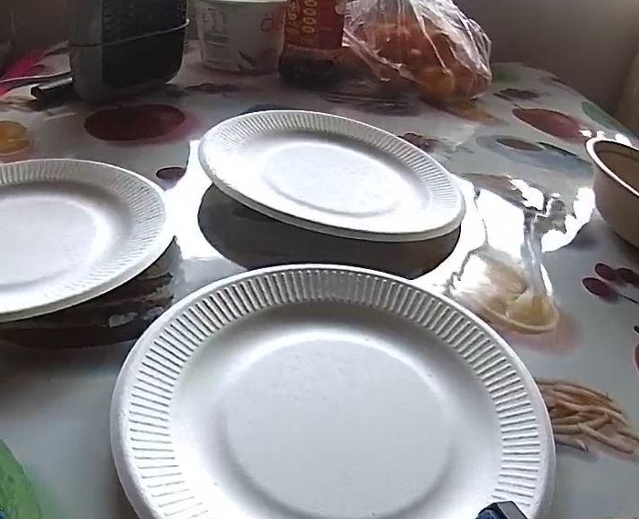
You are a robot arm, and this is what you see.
Prompt: Please report the distance between the lens and pixel [624, 31]. Report lengths in centimeters. Just the number.
Response: 81.2

Prompt: Is the distance from the camera to pixel [433, 434] smaller than the distance from the camera to pixel [76, 159]? Answer yes or no.
Response: Yes

Prompt: Pixel [315, 399] vs pixel [316, 64]: is the first one farther from the camera? Answer yes or no.
Response: No

Prompt: Is pixel [607, 276] nearer to the camera than pixel [118, 99], or the other way round?
Response: pixel [607, 276]

